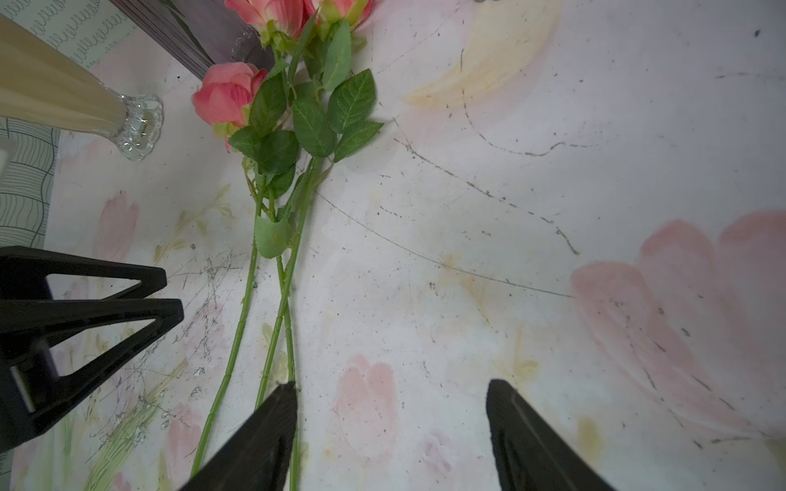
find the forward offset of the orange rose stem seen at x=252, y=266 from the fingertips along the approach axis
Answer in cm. roughly 16.1 cm
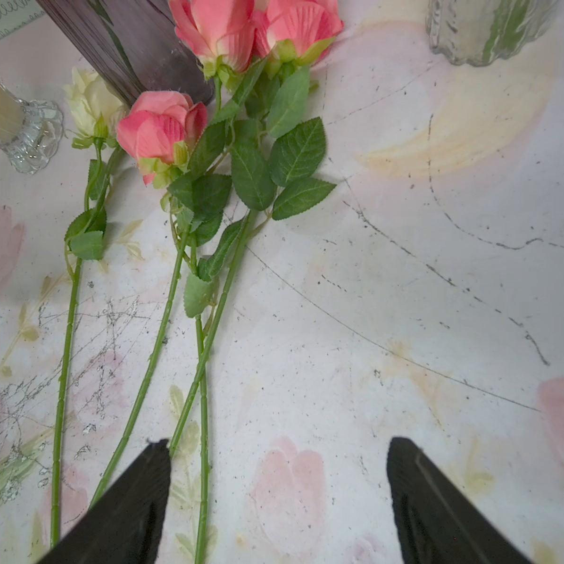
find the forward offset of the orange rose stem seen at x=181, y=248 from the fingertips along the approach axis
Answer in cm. roughly 18.3 cm
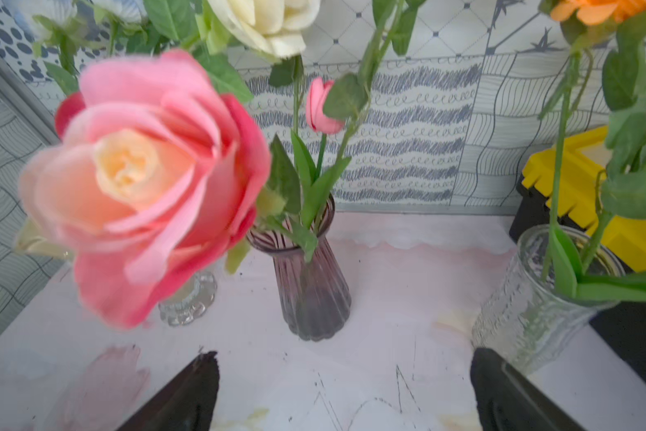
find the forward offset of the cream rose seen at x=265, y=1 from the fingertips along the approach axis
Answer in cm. roughly 11.9 cm
